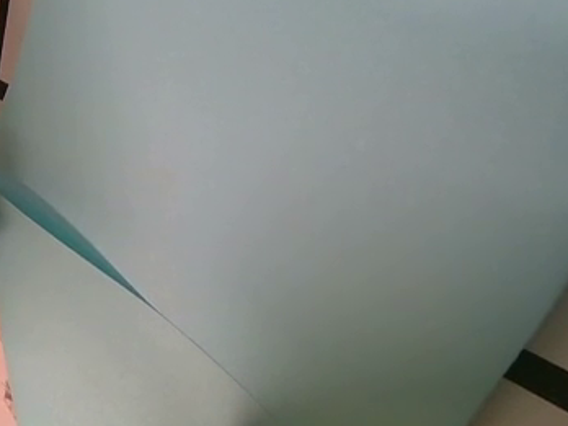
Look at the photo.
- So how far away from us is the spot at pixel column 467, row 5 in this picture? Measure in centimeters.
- About 7.1 centimeters from the camera.
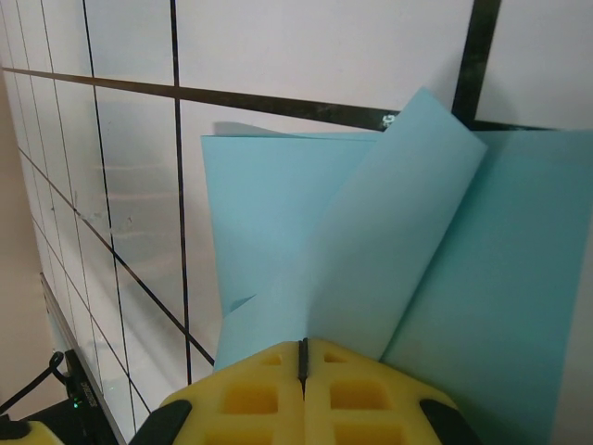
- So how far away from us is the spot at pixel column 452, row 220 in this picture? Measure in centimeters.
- About 6.1 centimeters from the camera.
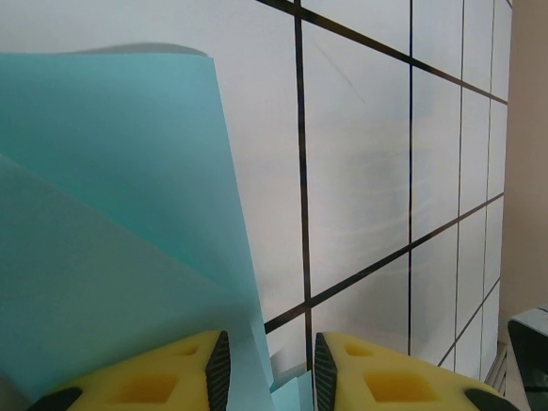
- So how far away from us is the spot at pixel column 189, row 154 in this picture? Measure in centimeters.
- About 9.2 centimeters from the camera.
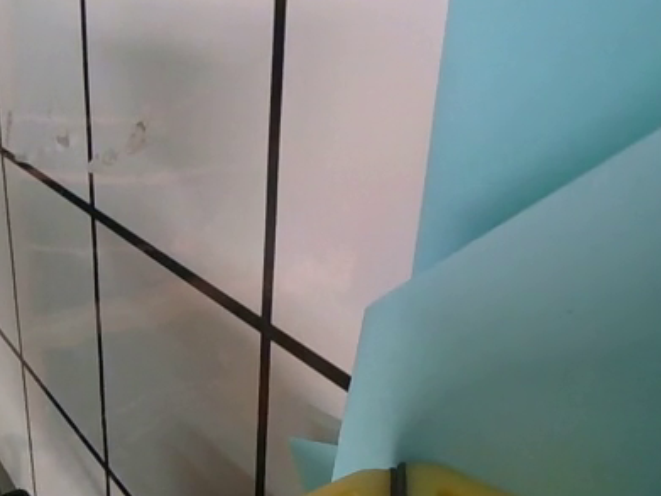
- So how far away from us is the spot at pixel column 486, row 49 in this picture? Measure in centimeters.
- About 9.4 centimeters from the camera.
